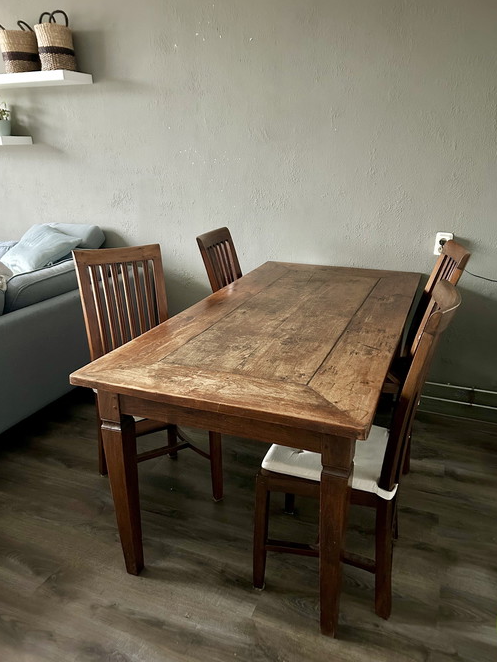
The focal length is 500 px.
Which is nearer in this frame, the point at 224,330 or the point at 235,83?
the point at 224,330

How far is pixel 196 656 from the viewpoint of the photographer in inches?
54.9

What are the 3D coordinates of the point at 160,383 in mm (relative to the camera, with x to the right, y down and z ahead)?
(-231, 138, 1319)

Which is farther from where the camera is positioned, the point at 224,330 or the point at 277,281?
the point at 277,281

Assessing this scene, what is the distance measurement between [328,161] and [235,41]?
2.53 ft

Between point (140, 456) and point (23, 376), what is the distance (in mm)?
839

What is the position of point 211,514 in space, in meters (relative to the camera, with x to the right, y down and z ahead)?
(-0.14, 0.71, 1.94)

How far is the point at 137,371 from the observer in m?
1.39

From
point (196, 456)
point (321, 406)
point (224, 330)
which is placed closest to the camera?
point (321, 406)

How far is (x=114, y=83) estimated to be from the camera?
2.88m

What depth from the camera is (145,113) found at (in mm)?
2855

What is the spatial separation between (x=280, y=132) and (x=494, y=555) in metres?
2.13

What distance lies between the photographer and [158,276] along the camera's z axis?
2.04m

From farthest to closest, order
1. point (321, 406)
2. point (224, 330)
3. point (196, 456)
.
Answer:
1. point (196, 456)
2. point (224, 330)
3. point (321, 406)

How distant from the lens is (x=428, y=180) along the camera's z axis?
2.42 metres

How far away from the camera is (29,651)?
1.41 m

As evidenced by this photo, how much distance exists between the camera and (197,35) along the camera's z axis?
8.56ft

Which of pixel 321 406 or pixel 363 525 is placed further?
pixel 363 525

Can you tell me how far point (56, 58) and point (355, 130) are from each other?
5.53 ft

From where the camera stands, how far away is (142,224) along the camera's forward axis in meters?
3.08

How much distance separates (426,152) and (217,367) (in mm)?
1655

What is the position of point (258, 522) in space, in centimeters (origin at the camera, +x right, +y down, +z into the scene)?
(3, 59, 154)

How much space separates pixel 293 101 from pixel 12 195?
79.9 inches
